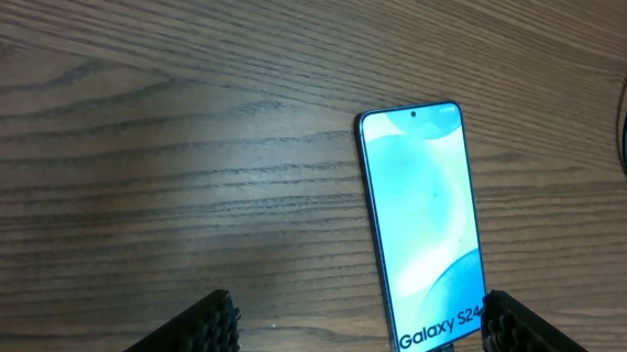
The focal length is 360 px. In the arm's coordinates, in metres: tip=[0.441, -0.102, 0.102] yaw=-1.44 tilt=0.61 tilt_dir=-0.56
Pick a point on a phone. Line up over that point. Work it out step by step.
Phone: at (410, 138)
Where the gripper would land: (264, 244)
Offset right in the picture: about 0.087 m
Offset up in the picture: about 0.063 m
Picture right, in the arm's axes = (cos(yaw), sin(yaw)) = (cos(-1.44), sin(-1.44)) = (0.130, -0.991)
Picture up, in the arm's axes = (-sin(yaw), cos(yaw)) = (0.991, 0.130)
Move = offset right * picture right + offset up * picture up = 0.087 * (0.130, -0.991) + 0.063 * (0.991, 0.130) = (0.074, -0.078) m
Target = tip + move = (0.441, -0.102) + (0.074, -0.078) = (0.515, -0.180) m
Distance to move = sqrt(0.074^2 + (-0.078)^2) = 0.108 m
Lined up to begin with (within 0.02 m)? 0.108 >= 0.02, so no
